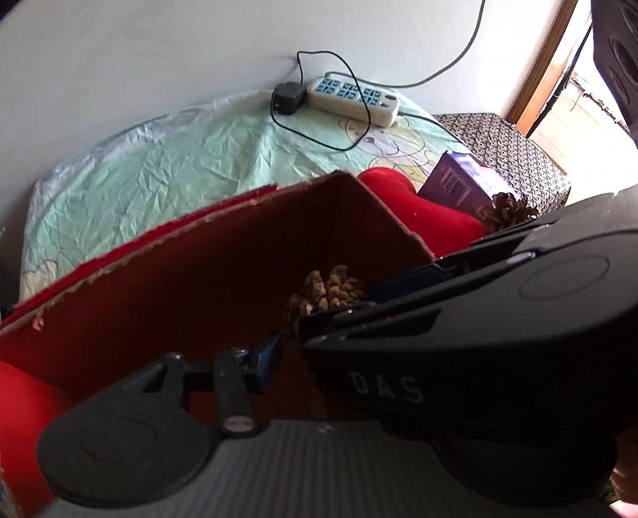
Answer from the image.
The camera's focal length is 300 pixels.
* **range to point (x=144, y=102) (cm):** 35
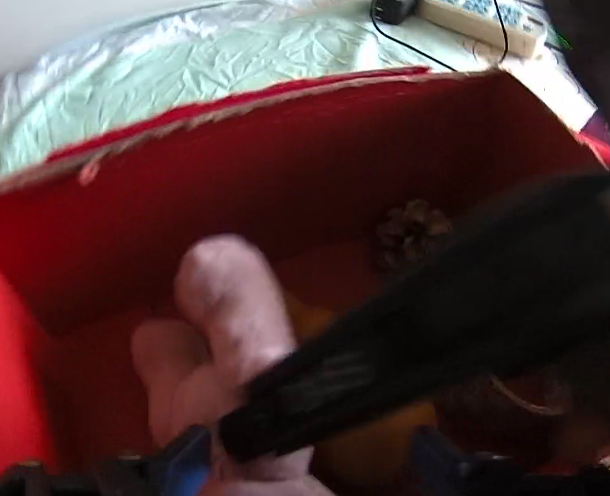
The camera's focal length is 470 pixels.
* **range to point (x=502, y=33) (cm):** 48
